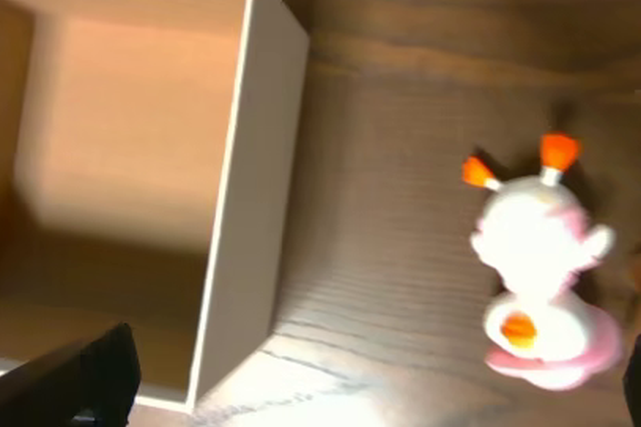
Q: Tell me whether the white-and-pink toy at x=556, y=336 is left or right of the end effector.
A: right
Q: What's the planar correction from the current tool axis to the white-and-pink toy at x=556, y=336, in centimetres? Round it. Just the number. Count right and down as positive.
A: 8, 10
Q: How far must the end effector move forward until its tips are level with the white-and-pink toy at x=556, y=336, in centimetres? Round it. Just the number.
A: 12
